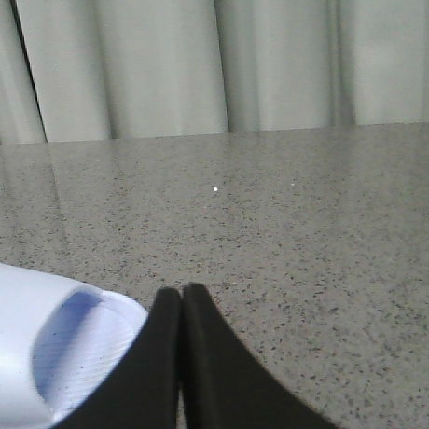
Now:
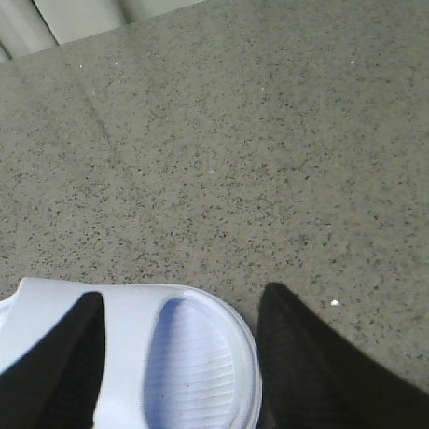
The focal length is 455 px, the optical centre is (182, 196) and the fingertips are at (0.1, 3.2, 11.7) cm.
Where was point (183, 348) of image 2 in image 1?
[87, 340]
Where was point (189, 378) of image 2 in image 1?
[86, 362]
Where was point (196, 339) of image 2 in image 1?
[103, 333]
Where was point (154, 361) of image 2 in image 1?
[53, 348]
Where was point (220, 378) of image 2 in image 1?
[117, 359]
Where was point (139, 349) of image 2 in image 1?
[36, 322]
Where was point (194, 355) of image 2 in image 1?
[96, 345]
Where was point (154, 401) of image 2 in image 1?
[43, 378]
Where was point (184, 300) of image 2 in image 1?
[101, 301]
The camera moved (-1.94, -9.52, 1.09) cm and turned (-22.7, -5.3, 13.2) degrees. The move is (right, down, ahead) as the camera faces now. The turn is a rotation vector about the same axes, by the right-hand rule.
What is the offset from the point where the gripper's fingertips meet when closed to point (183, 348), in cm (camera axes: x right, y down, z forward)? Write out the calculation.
Match in image 1: (87, 340)
Lens distortion: small
With the camera's turn undone = (87, 340) rotated by (22.7, 5.3, -13.2) degrees = (147, 168)
Shift in y = 168 - 348 = -180 px
Pixels from centre = 168 - 196 = -28 px
Depth = (focal length * move down - pixels from centre * move ahead) / shift = (455 * (-9.52) - (-28) * 1.09) / (-180) = (-4331.6 - (-30.52)) / (-180) = -4301.08 / (-180) = 23.9 cm
Right of the camera = (x - centre x) * depth / focal length = (183 - 182) * 23.9 / 455 = 0.1 cm
Down from the camera = (y - centre y) * depth / focal length = (348 - 196) * 23.9 / 455 = 8.0 cm
Offset = (right, down, depth) - fingertips = (0.1, 8.0, 23.9) - (0.1, 3.2, 11.7) = (0.0, 4.8, 12.2) cm
If I closed now, would that point be between the fingertips? no
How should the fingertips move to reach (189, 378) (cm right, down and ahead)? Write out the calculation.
Match in image 1: (86, 362)
Lens distortion: small
With the camera's turn undone = (86, 362) rotated by (22.7, 5.3, -13.2) degrees = (151, 187)
Shift in y = 187 - 378 = -191 px
Pixels from centre = 187 - 196 = -9 px
Depth = (focal length * move down - pixels from centre * move ahead) / shift = (455 * (-9.52) - (-9) * 1.09) / (-191) = (-4331.6 - (-9.81)) / (-191) = -4321.79 / (-191) = 22.6 cm
Right of the camera = (x - centre x) * depth / focal length = (189 - 182) * 22.6 / 455 = 0.3 cm
Down from the camera = (y - centre y) * depth / focal length = (378 - 196) * 22.6 / 455 = 9.0 cm
Offset = (right, down, depth) - fingertips = (0.3, 9.0, 22.6) - (0.1, 3.2, 11.7) = (0.2, 5.8, 10.9) cm
If I closed now, would that point be between the fingertips? no
